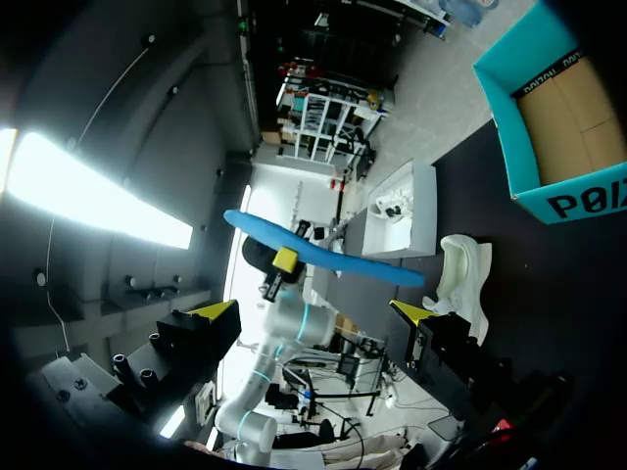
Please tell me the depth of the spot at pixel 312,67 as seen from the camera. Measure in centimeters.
273.8 cm

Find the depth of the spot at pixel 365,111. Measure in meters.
3.089 m

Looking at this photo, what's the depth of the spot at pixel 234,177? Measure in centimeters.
502.0 cm

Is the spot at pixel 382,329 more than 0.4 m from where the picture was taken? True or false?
True

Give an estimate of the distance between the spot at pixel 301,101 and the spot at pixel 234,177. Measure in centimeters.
279.5 cm

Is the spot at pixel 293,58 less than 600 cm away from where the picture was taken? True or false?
True

